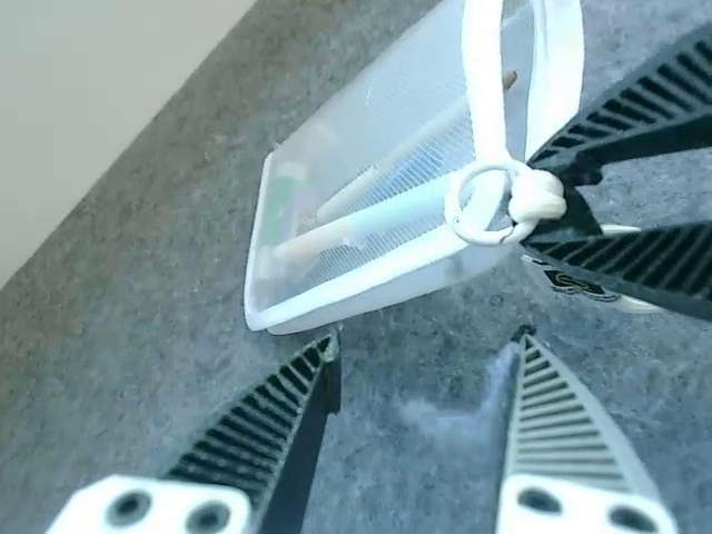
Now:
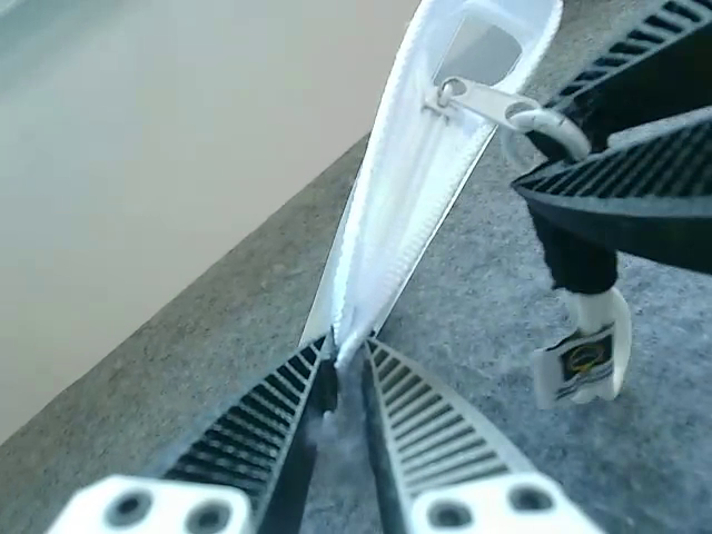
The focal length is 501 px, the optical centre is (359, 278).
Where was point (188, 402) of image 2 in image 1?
[158, 280]
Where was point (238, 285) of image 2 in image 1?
[177, 157]
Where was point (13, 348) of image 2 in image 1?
out of view
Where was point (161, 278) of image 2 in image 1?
[93, 156]
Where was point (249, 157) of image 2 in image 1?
[165, 10]
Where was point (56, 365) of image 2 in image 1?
[3, 255]
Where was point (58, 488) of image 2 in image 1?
[47, 369]
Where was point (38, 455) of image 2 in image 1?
[10, 341]
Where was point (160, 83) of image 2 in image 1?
out of view
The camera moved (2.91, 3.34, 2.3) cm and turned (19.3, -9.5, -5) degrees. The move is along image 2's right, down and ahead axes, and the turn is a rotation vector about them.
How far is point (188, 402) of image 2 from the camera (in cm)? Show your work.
Same point in image 1: (158, 280)
Lens distortion: small
Without the rotation = (158, 280) rotated by (-19.3, 9.5, 5) degrees = (235, 437)
Parallax in x = 235 − 188 = 47 px
Pixels from centre = 235 − 359 = -124 px
Depth = (focal length × move right − pixels from centre × move ahead) ÷ parallax = (501 × 2.91 − (-124) × 2.3) ÷ 47 = (1457.91 − (-285.2)) ÷ 47 = 1743.11 ÷ 47 = 37.1 cm
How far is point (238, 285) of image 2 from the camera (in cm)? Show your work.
Same point in image 1: (177, 157)
Lens distortion: small
Without the rotation = (177, 157) rotated by (-19.3, 9.5, 5) degrees = (274, 319)
Parallax in x = 274 − 238 = 36 px
Pixels from centre = 274 − 359 = -85 px
Depth = (focal length × move right − pixels from centre × move ahead) ÷ parallax = (501 × 2.91 − (-85) × 2.3) ÷ 36 = (1457.91 − (-195.5)) ÷ 36 = 1653.41 ÷ 36 = 45.9 cm
